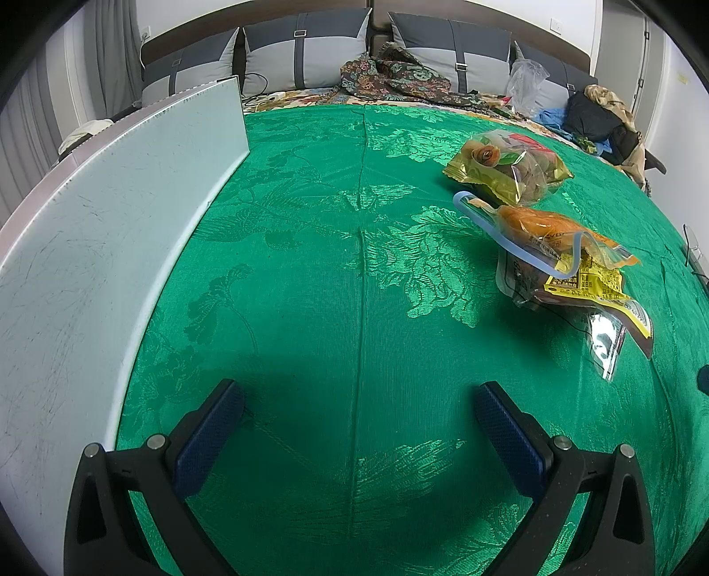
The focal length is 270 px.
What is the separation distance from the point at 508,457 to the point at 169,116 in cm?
26.5

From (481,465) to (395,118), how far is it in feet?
1.44

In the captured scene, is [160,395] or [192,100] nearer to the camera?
[160,395]

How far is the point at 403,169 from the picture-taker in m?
0.23

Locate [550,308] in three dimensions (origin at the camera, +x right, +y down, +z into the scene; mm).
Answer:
(119, 3, 139)

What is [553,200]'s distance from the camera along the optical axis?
223 millimetres

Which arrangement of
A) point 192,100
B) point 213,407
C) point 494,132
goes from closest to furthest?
1. point 213,407
2. point 192,100
3. point 494,132

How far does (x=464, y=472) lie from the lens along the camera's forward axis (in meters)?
0.09

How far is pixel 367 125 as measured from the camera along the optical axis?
1.045 feet

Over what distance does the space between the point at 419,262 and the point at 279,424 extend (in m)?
0.12

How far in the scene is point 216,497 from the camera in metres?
0.08

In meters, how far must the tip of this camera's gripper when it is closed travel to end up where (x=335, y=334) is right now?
0.02

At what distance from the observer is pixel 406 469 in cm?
9.4

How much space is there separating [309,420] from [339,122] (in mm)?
379

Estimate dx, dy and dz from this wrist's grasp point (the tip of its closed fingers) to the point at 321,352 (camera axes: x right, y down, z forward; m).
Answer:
(-0.017, -0.012, -0.005)

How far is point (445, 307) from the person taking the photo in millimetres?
141

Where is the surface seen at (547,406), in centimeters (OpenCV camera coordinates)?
(9.5, 5.1, 10.6)

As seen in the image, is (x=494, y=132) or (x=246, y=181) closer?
(x=494, y=132)

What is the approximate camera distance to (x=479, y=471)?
91 mm

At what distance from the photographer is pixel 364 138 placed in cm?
28.5

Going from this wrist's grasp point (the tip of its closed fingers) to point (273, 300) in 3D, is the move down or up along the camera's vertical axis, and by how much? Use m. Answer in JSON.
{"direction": "up", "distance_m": 0.037}

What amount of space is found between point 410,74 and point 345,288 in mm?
1106

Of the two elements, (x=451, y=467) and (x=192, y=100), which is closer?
(x=451, y=467)

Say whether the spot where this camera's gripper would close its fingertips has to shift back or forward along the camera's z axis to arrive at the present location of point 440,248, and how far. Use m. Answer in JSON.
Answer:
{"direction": "forward", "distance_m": 0.037}

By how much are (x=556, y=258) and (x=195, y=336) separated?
7.47 inches

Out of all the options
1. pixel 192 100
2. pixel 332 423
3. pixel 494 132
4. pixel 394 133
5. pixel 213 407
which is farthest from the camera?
pixel 394 133

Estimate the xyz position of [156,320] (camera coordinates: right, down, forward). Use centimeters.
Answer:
(-12.4, 1.0, 13.5)
